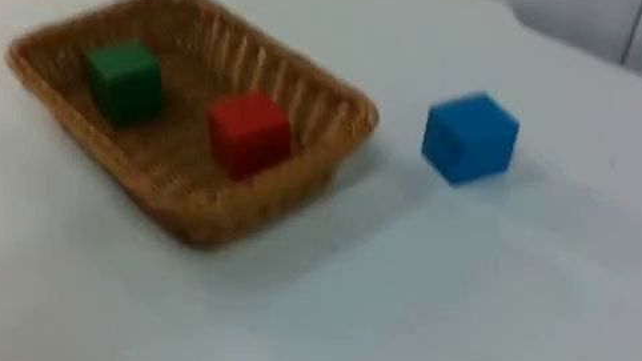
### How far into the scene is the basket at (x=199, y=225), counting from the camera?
56.2 cm

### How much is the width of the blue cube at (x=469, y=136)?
7.7 cm

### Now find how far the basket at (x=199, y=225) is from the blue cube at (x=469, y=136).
21.5 cm

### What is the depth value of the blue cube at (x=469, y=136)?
60.6 cm

